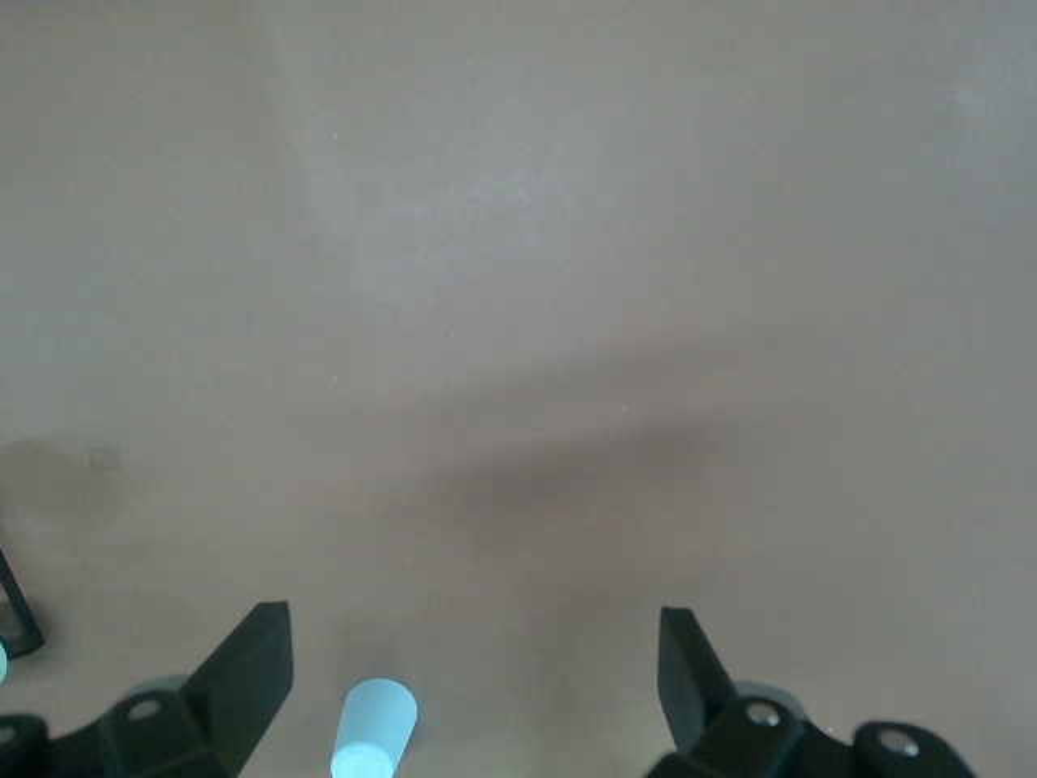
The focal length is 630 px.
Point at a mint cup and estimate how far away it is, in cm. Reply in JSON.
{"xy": [379, 712], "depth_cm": 59.6}
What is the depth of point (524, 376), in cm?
58.2
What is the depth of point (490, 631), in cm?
62.8
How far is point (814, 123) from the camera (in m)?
0.544
